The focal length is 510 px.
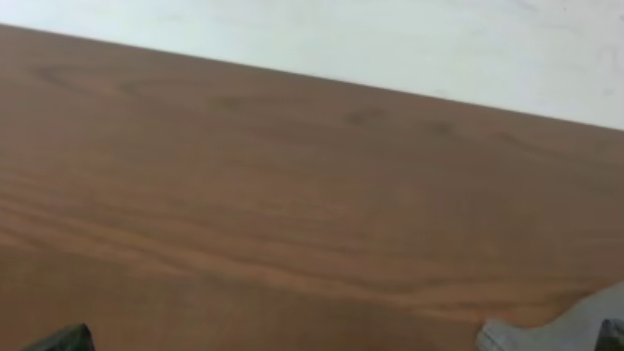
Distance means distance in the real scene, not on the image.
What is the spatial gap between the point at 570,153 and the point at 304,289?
1.164ft

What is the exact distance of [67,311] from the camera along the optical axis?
294mm

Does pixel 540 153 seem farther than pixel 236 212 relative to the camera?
Yes

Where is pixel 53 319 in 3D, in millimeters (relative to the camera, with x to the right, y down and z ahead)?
(-144, 80, 290)

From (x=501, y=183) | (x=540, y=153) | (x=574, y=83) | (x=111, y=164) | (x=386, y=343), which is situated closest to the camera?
(x=386, y=343)

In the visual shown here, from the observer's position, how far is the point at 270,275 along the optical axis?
0.33 metres

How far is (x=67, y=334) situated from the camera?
91 mm

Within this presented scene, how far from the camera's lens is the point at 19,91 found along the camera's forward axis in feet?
1.61

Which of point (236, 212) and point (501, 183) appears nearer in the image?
point (236, 212)

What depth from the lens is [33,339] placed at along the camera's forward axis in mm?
277

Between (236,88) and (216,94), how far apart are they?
0.094ft

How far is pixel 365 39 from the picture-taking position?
57.1 cm

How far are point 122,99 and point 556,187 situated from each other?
1.394 feet

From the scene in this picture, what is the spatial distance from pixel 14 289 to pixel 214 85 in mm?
305

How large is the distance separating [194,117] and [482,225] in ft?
0.92

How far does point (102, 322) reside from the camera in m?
0.29

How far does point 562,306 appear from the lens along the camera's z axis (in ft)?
1.11

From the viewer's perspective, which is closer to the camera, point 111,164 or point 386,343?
point 386,343

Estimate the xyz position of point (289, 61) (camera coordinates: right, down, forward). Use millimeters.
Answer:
(-25, -133, 595)

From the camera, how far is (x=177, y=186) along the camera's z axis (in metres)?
0.40

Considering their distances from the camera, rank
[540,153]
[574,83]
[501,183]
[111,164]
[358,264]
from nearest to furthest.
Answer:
[358,264] → [111,164] → [501,183] → [540,153] → [574,83]

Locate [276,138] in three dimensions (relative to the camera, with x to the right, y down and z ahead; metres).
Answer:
(-0.032, -0.035, 0.477)

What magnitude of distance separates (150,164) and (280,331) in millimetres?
193
